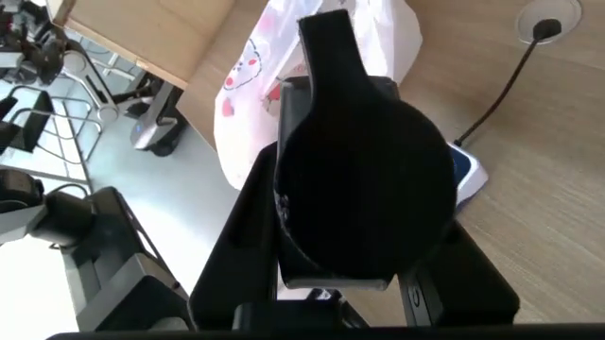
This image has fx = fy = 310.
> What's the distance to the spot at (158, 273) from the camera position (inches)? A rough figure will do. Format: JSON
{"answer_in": 19}
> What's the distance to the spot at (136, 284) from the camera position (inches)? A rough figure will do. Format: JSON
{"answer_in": 18}
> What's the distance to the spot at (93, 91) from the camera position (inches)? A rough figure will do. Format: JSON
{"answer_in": 62}
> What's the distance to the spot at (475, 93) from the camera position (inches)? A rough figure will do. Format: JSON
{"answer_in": 14}
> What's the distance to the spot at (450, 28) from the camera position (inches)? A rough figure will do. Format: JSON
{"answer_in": 16}
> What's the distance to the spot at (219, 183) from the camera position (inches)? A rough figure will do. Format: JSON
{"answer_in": 64}
